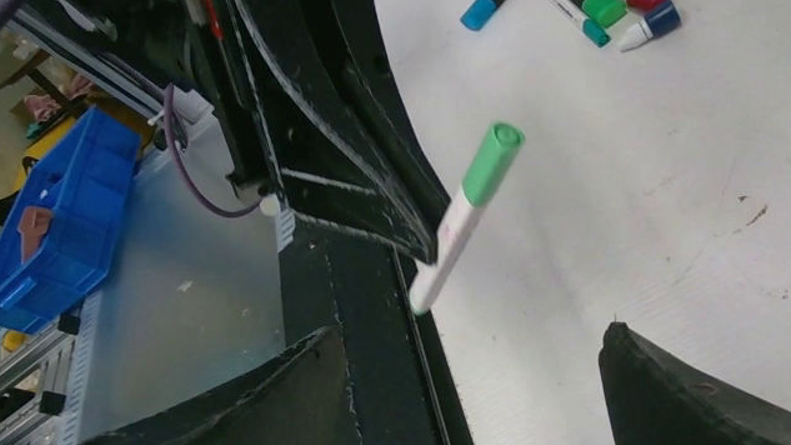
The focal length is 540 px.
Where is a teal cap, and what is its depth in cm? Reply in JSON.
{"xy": [504, 140], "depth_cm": 17.0}
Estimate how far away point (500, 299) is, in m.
0.406
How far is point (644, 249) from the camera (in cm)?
36.4
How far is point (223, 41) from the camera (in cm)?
20.5
